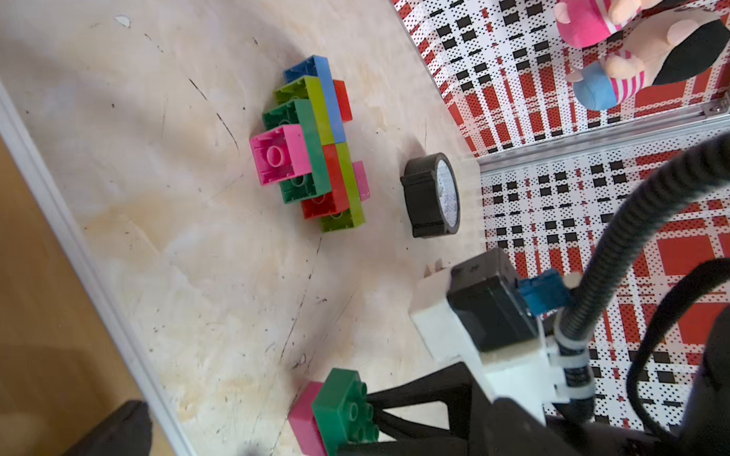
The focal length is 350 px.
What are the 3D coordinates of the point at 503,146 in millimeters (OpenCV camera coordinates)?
(336, -190, 930)

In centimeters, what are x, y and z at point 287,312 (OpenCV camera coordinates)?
(-5.6, 5.6, 24.6)

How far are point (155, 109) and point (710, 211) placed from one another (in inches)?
37.56

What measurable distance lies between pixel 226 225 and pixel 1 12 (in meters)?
0.132

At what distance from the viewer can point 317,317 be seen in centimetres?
27.6

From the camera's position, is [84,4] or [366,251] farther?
[366,251]

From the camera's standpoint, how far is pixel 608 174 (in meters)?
0.858

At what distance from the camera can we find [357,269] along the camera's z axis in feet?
1.112

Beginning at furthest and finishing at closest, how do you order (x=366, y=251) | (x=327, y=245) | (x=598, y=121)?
(x=598, y=121)
(x=366, y=251)
(x=327, y=245)

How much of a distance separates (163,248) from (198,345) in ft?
0.173

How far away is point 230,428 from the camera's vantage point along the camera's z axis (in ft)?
0.637

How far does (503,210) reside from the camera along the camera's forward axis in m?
0.939

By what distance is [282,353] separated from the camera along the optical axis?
237 mm

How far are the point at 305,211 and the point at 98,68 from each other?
0.524ft

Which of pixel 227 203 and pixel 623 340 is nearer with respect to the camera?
pixel 227 203

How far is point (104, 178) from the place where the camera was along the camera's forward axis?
0.147 meters

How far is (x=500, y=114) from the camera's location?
32.86 inches

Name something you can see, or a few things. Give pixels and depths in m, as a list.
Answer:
- pink brick [305,427]: 0.230 m
